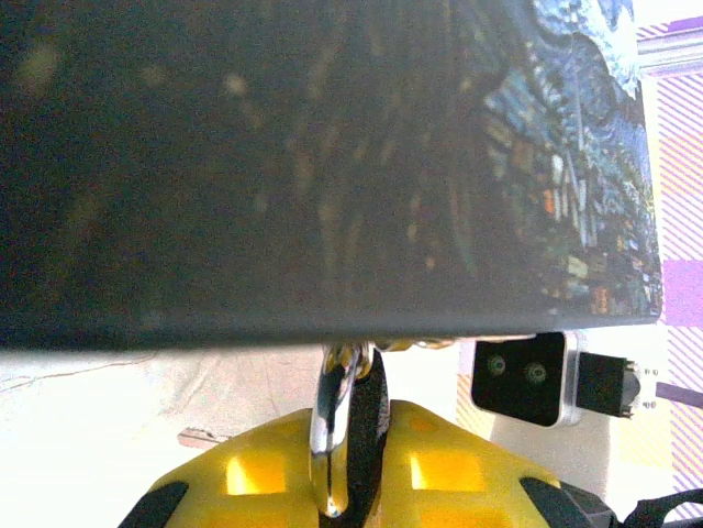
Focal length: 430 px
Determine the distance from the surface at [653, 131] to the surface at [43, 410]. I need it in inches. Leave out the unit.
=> 29.4
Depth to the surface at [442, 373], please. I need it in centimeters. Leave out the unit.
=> 49.1
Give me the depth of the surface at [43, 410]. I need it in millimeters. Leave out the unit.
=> 97
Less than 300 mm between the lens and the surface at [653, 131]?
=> no
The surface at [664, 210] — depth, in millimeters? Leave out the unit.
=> 579
